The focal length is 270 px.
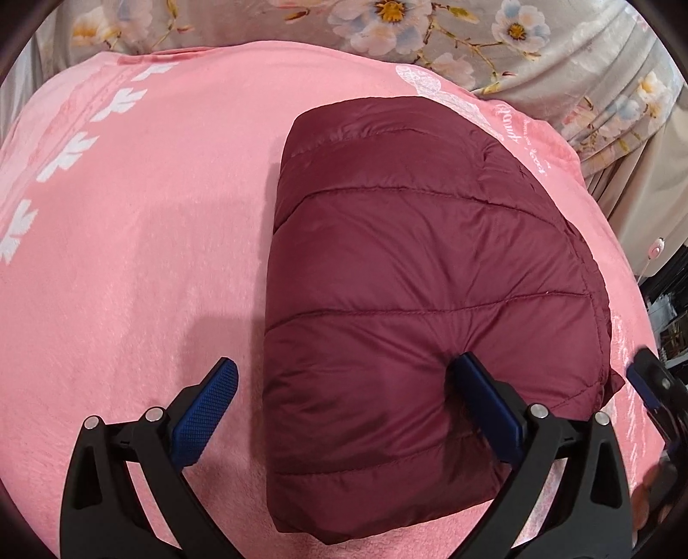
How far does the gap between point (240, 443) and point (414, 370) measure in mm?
100

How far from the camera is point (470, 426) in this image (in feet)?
0.30

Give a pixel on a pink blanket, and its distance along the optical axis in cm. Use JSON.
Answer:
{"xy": [129, 241], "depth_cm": 15.9}

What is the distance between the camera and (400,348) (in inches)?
4.00

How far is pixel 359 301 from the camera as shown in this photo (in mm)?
107

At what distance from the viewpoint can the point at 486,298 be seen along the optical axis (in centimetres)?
11.8

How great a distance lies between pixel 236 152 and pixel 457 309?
24.9cm

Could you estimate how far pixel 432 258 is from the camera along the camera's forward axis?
0.12 m

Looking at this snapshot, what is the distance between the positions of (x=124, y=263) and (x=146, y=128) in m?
0.24

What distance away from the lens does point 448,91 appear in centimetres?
46.2

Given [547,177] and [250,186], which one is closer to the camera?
[250,186]

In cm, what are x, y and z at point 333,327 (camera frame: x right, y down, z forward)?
(-0.4, 1.8, 10.3)

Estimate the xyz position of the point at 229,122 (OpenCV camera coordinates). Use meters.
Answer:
(-0.141, -0.195, 0.265)

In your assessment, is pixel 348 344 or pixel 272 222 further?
pixel 272 222

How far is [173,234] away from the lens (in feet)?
0.56

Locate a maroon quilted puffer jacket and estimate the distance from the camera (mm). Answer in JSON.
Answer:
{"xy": [430, 280], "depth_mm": 115}

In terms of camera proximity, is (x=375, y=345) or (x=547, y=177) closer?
(x=375, y=345)

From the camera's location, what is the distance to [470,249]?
0.404 feet

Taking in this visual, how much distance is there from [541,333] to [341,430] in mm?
112
